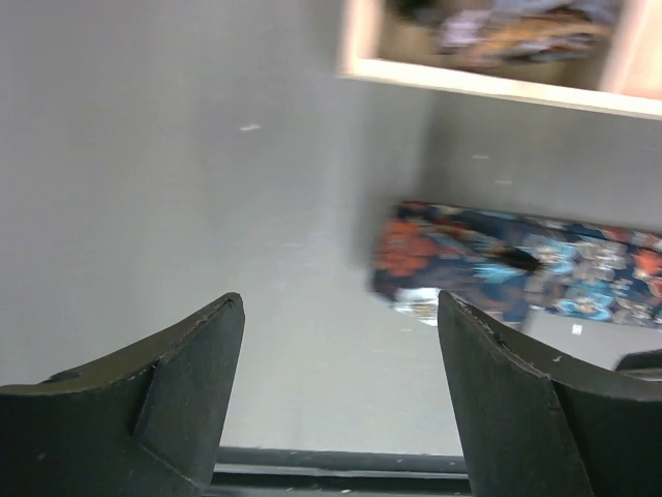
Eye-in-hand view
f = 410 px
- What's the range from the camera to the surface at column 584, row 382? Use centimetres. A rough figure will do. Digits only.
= 7
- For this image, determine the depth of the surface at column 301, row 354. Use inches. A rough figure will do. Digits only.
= 11
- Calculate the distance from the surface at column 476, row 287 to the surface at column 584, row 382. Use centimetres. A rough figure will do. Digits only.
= 13
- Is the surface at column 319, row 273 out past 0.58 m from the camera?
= No.
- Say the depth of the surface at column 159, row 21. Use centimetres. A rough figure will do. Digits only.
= 20
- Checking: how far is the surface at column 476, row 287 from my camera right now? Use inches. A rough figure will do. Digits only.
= 8
